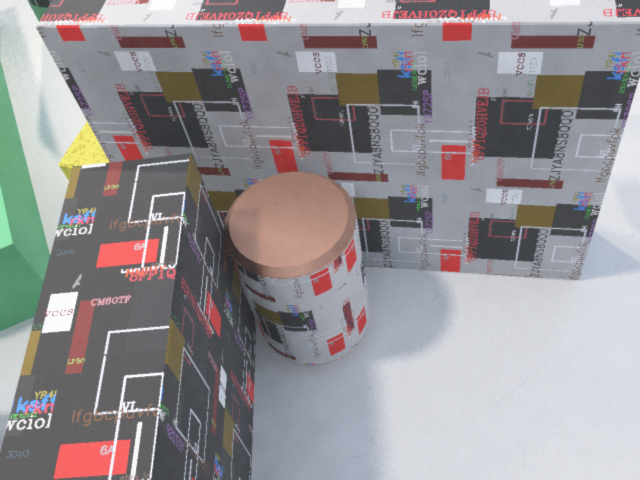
> Report the depth value at the can at column 301, row 265. Give it in meters. Leave out the unit.
0.364
> Where along the depth axis is the spot at pixel column 126, row 465, counting from the camera? Give it in meters. Leave out the unit.
0.258
> Of the spot at pixel column 594, row 475 and the spot at pixel column 1, row 197, which sits deeper in the scene?
spot at pixel column 1, row 197
> I'd like the distance from the camera to the spot at pixel column 309, row 116. Give it in meters. Leave out the unit.
0.380
> Depth of the spot at pixel column 559, row 244 from the viewer? Give it in meters. Leave out the unit.
0.433
> If I'm looking through this camera, how far away is the spot at pixel column 283, row 397? Give it in meters. Leave out the unit.
0.440
